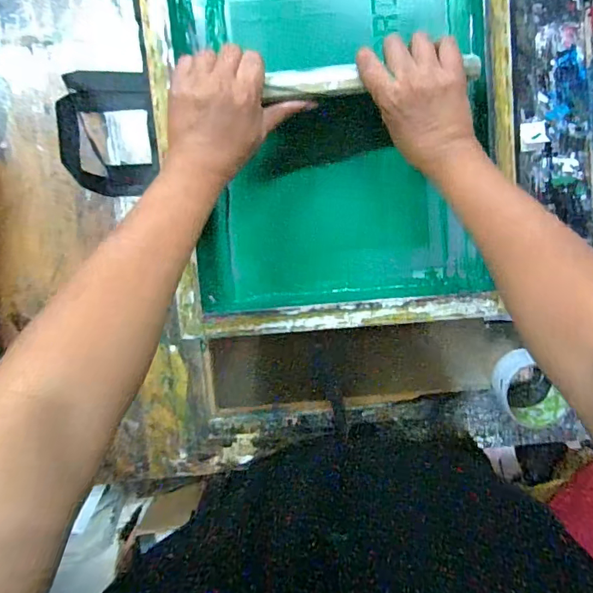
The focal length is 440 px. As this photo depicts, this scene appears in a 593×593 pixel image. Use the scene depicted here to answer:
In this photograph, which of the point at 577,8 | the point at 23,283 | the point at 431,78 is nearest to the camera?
the point at 431,78

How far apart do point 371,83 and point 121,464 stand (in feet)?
1.838

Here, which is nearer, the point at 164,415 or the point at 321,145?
the point at 321,145

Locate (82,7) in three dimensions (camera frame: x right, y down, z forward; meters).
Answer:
(-0.252, -0.342, 0.503)

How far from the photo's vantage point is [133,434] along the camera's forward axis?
62.3cm

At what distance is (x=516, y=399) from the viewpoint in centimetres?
55.5

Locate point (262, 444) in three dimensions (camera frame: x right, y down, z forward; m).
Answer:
(-0.038, 0.188, 0.612)

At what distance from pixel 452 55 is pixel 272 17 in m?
0.232

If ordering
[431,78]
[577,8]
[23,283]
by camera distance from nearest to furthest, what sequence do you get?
[431,78] → [577,8] → [23,283]

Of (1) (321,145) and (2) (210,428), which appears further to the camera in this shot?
(2) (210,428)

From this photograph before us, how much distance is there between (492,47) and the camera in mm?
432

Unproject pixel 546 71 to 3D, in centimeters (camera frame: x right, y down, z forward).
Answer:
(30.2, -26.9, 46.2)

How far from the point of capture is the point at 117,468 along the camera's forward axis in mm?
632

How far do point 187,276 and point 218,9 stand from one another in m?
0.315

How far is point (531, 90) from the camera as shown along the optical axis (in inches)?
18.53

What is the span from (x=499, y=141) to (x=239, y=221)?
32.2cm

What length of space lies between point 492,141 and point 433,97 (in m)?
0.145

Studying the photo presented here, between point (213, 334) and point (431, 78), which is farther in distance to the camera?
point (213, 334)

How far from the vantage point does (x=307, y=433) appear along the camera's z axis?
60.3cm

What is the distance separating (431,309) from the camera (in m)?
0.510

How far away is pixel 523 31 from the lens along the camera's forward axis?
45.5cm

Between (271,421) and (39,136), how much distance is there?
1.506ft

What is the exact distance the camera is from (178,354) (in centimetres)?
59.5
